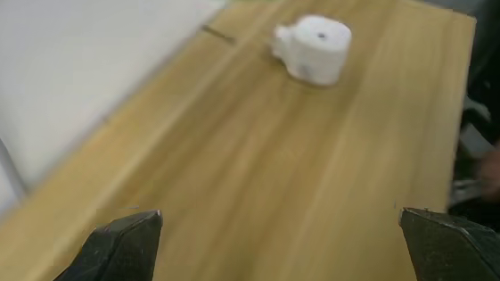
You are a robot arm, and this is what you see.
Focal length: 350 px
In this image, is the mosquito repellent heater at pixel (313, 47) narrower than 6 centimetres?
no
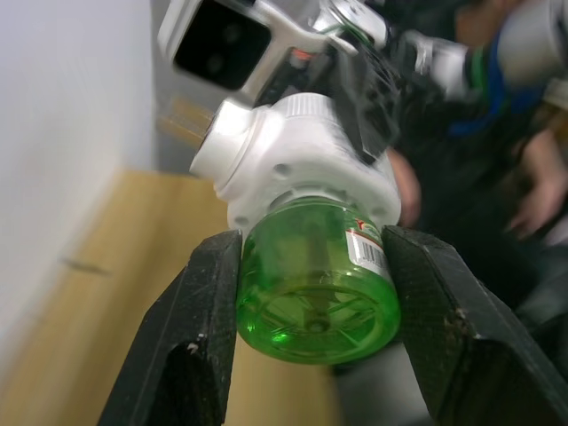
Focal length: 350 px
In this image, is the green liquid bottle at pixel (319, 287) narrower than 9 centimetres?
yes
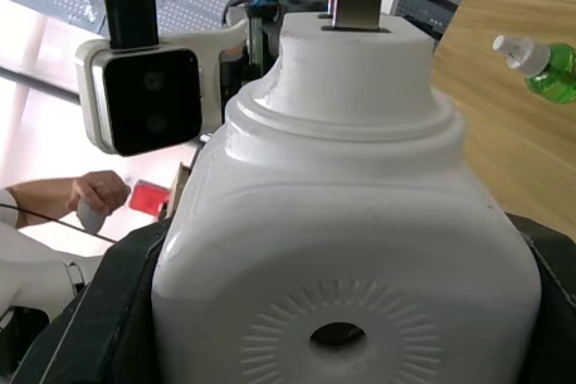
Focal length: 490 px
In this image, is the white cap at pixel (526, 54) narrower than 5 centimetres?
yes
